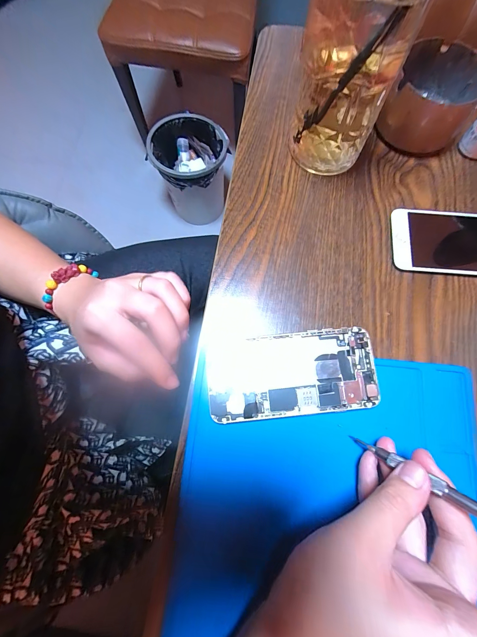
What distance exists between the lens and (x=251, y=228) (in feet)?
0.862

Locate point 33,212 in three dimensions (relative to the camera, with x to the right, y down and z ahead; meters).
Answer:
(-0.393, -0.201, 0.548)

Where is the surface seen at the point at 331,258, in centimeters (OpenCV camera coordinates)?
(9.0, -5.6, 25.5)

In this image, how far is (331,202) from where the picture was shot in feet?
0.886

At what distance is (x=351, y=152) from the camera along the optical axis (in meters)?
0.261

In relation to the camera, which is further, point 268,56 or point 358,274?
point 268,56

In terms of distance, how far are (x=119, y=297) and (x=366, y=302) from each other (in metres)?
0.211

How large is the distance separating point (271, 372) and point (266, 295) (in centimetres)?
7.1

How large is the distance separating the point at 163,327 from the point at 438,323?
0.237m

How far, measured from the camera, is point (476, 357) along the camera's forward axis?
221 millimetres

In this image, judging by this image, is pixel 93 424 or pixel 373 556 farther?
pixel 93 424

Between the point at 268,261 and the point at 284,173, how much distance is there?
0.101 m

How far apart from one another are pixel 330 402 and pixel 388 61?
25.6 cm

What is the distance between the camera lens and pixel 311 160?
271mm

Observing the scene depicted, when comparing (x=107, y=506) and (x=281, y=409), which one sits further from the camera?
(x=107, y=506)

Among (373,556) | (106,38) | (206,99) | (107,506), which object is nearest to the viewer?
(373,556)

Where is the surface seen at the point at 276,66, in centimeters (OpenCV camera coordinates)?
(4.6, -29.0, 32.6)

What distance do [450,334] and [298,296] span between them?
13.9cm

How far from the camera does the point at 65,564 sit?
34.7 centimetres

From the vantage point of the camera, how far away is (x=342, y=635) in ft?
0.375

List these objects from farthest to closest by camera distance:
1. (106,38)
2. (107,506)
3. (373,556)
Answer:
(106,38) > (107,506) > (373,556)

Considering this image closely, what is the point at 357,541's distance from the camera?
0.435ft

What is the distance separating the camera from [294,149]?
0.285m
